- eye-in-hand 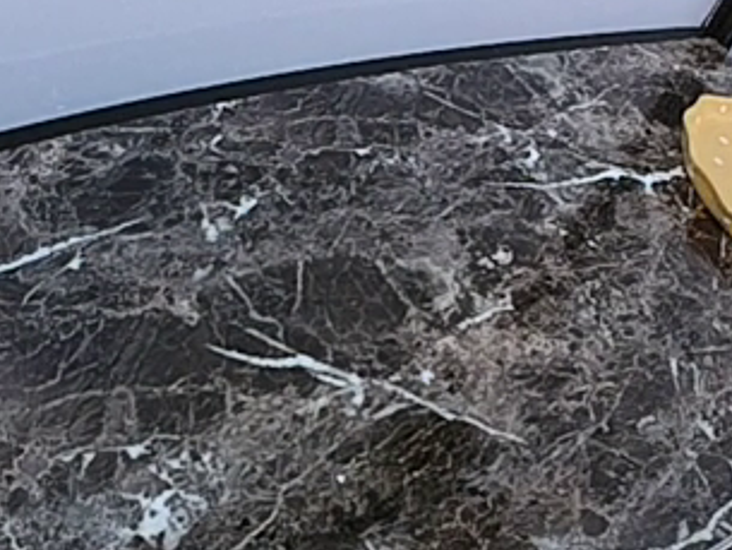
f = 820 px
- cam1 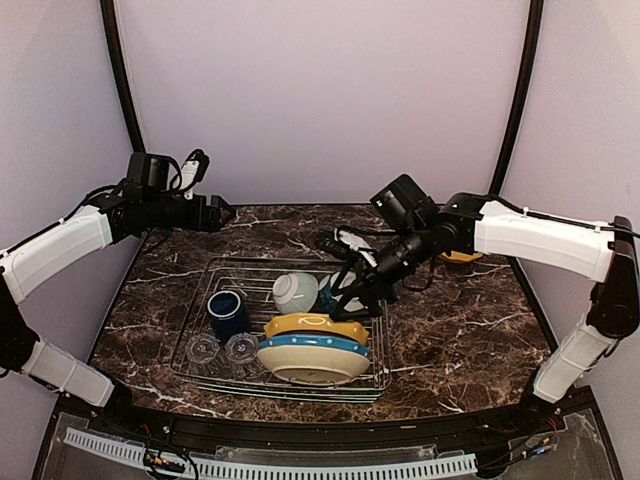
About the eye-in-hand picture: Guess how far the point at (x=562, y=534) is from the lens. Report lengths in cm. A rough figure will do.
About 39 cm
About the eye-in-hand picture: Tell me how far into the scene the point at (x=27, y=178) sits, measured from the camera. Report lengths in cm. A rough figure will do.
About 44 cm
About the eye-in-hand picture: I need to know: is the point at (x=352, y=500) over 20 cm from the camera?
Yes
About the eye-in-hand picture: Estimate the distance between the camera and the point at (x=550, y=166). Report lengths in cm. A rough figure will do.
About 57 cm
